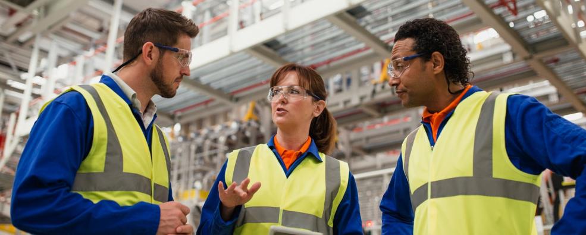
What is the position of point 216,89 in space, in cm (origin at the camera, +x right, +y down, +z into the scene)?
(-116, -43, 782)

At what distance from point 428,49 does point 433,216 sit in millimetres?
801

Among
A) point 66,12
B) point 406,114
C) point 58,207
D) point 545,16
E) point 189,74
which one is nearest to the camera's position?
point 58,207

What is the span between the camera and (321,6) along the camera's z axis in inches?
219

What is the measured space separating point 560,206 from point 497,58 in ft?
6.92

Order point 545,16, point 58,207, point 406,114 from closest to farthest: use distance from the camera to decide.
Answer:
point 58,207 → point 545,16 → point 406,114

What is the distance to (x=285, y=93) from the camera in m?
2.92

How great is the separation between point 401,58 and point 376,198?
5.36 metres

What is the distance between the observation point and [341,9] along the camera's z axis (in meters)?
5.38

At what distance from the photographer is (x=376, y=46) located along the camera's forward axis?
6098 millimetres

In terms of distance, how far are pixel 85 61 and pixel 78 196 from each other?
987 cm

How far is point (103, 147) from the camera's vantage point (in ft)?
6.48

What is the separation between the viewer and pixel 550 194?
553 centimetres

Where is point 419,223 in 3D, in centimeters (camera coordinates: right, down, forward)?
(55, 46, 224)

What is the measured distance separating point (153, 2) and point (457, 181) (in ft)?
34.1

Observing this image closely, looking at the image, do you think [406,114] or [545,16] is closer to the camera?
[545,16]

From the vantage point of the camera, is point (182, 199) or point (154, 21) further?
point (182, 199)

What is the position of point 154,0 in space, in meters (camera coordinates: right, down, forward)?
(-3.07, -2.60, 11.35)

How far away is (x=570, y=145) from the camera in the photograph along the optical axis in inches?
70.8

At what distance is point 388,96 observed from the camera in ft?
24.7

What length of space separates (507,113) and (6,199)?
42.7 ft

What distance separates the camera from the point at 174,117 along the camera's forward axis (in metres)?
9.12

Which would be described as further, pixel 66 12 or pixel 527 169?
pixel 66 12
